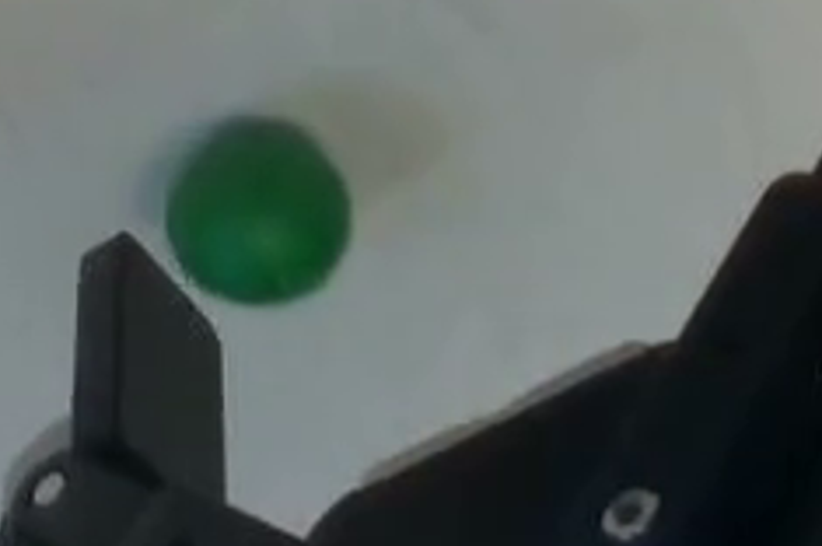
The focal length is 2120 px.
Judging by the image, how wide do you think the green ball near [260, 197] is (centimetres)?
4.3 cm
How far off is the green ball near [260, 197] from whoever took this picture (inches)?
19.3 in
